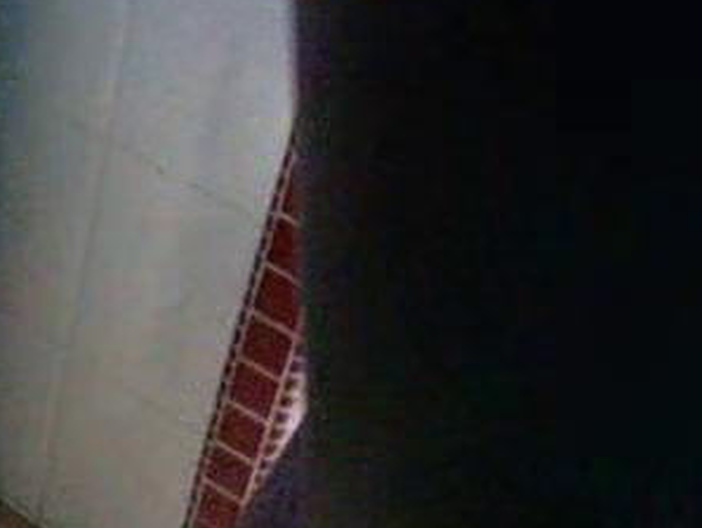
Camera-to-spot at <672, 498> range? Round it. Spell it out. Six centimetres
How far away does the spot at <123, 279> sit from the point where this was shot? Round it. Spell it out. Ninety centimetres
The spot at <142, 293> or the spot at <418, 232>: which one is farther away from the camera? The spot at <142, 293>
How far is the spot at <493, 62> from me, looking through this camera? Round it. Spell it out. Six centimetres
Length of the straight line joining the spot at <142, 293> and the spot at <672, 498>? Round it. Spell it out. Eighty-five centimetres
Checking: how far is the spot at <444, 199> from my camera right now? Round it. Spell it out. Six centimetres
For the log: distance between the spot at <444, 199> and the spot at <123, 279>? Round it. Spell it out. Eighty-six centimetres
